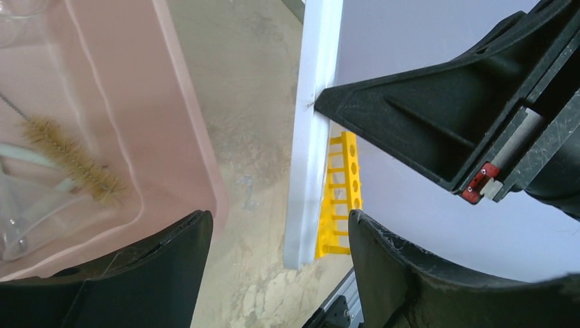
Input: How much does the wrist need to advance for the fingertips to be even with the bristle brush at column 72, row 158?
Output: 9.0 centimetres.
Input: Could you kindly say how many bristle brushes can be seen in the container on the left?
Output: One brush
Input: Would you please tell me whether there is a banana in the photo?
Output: No, there is no banana in the photo.
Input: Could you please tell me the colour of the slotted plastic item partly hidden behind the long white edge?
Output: The slotted plastic item is yellow.
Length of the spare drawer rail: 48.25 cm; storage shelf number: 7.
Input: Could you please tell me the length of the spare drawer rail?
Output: The spare drawer rail is 48.25 cm long.
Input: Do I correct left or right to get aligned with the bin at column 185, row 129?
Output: Left.
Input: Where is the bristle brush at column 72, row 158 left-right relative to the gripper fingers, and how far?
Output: Left: 18.1 centimetres.
